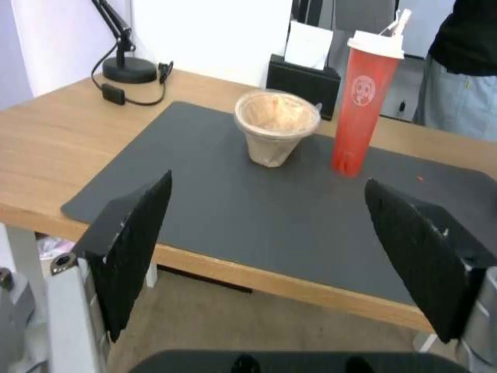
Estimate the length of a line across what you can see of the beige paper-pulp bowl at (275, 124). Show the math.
Physical size ~ 13.4 cm
Endpoints: (245, 94), (296, 145)
Size in the image = sqrt((296 - 245)**2 + (145 - 94)**2) = 72 px
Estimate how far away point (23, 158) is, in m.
0.36
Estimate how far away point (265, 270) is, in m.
0.28
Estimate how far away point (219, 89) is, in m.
0.76
